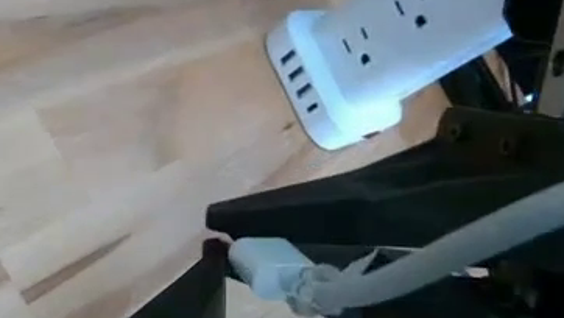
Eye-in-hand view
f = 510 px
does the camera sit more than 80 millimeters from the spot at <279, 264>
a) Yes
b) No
a)

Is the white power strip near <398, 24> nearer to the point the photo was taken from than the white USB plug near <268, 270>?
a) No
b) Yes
a)

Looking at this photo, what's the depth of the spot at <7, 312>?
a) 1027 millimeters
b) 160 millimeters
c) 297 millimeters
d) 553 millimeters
b)

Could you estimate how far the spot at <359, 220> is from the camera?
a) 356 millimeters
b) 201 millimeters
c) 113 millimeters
c)

